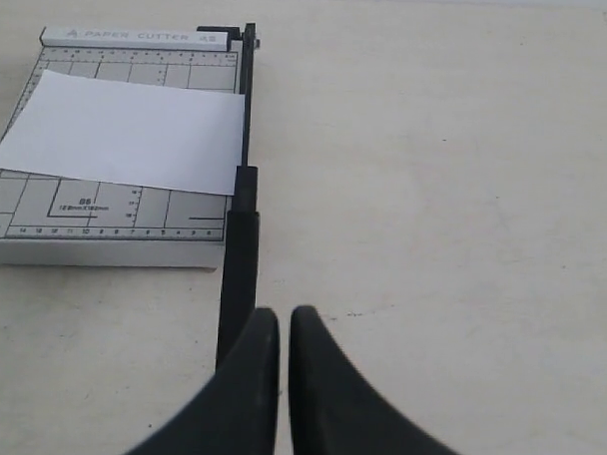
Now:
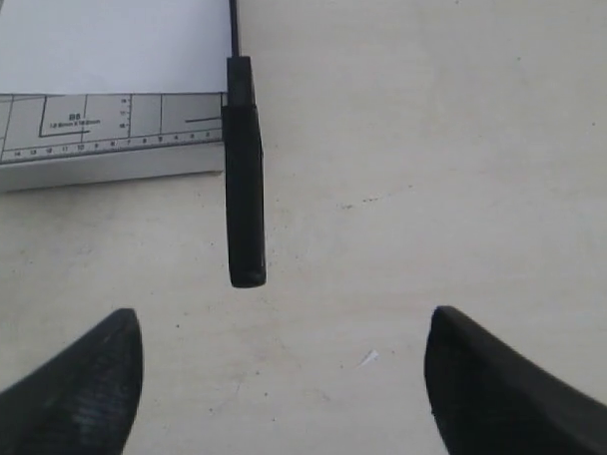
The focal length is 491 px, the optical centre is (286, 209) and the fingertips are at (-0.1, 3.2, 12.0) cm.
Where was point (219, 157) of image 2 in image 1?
[216, 255]
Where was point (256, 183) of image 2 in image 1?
[251, 286]
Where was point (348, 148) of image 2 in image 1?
[337, 261]
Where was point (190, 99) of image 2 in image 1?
[197, 198]
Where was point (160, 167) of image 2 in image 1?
[157, 258]
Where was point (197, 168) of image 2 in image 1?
[193, 263]
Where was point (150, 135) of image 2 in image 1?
[154, 227]
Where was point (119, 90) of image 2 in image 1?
[131, 181]
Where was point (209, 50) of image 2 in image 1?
[220, 156]
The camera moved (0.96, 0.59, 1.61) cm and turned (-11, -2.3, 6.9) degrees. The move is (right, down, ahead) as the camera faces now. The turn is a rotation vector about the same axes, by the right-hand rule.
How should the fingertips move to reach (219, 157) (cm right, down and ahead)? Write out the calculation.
Same point in image 1: (216, 255)
Lens distortion: small
Corrected for the turn = (216, 255) rotated by (11, 2.3, -6.9) degrees = (236, 168)
Disparity in x = 236 - 219 = 17 px
Pixels from centre = 236 - 286 = -50 px
Depth = (focal length * move right - pixels from centre * move ahead) / disparity = (491 * 0.96 - (-50) * 1.61) / 17 = (471.36 - (-80.5)) / 17 = 551.86 / 17 = 32.5 cm
Right of the camera = (x - centre x) * depth / focal length = (219 - 286) * 32.5 / 491 = -4.4 cm
Down from the camera = (y - centre y) * depth / focal length = (157 - 209) * 32.5 / 491 = -3.4 cm
From the fingertips = (right, down, depth) - fingertips = (-4.4, -3.4, 32.5) - (-0.1, 3.2, 12.0) = (-4.3, -6.6, 20.5) cm
Between the fingers? no
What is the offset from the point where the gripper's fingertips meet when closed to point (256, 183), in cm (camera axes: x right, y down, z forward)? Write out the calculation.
Same point in image 1: (251, 286)
Lens distortion: small
Corrected for the turn = (251, 286) rotated by (11, 2.3, -6.9) degrees = (275, 194)
Disparity in x = 275 - 256 = 19 px
Pixels from centre = 275 - 286 = -11 px
Depth = (focal length * move right - pixels from centre * move ahead) / disparity = (491 * 0.96 - (-11) * 1.61) / 19 = (471.36 - (-17.71)) / 19 = 489.07 / 19 = 25.7 cm
Right of the camera = (x - centre x) * depth / focal length = (256 - 286) * 25.7 / 491 = -1.6 cm
Down from the camera = (y - centre y) * depth / focal length = (183 - 209) * 25.7 / 491 = -1.4 cm
From the fingertips = (right, down, depth) - fingertips = (-1.6, -1.4, 25.7) - (-0.1, 3.2, 12.0) = (-1.5, -4.6, 13.7) cm
Between the fingers? no
